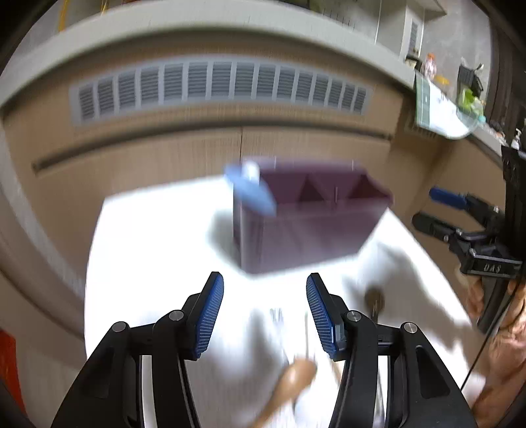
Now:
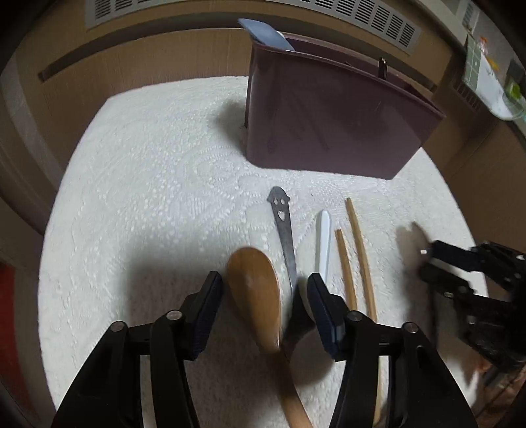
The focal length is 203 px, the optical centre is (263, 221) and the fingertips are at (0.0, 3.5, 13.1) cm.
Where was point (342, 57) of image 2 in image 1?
[305, 170]
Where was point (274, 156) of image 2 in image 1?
[263, 264]
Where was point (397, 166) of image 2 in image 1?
[360, 243]
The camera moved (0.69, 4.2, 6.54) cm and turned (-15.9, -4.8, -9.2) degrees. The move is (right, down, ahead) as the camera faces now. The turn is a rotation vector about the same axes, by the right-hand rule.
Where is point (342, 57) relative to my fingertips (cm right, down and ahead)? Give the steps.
Match in image 1: (305, 170)
Lens distortion: too large to triangulate
Depth ≈ 13.7 cm
Right of the camera ≈ 7.7 cm
Down from the camera ≈ -16.1 cm
From the fingertips = (right, down, depth) - fingertips = (7.7, -16.1, 13.7) - (0.0, 3.5, 13.1) = (7.7, -19.6, 0.6) cm
Between the fingers? no
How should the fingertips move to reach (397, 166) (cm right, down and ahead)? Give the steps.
Match in image 1: (360, 243)
Lens distortion: too large to triangulate
Depth ≈ 18.0 cm
Right of the camera ≈ 14.7 cm
Down from the camera ≈ -6.1 cm
From the fingertips = (right, down, depth) - fingertips = (14.7, -6.1, 18.0) - (0.0, 3.5, 13.1) = (14.7, -9.6, 4.9) cm
Between the fingers? no
